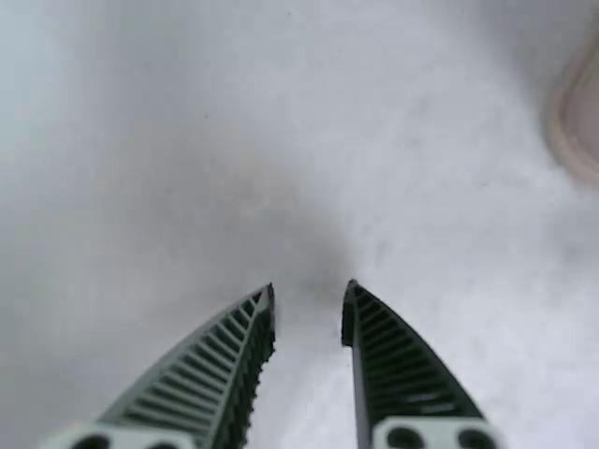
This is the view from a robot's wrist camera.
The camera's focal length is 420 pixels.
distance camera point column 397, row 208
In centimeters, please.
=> 13.2cm.
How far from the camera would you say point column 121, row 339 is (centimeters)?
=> 14.3cm.
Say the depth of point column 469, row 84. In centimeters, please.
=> 12.8cm.
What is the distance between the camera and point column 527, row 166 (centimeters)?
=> 12.7cm.
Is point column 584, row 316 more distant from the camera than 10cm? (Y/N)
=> Y.
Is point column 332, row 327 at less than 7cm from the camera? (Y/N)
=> N.
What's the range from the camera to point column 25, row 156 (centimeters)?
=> 14.4cm.
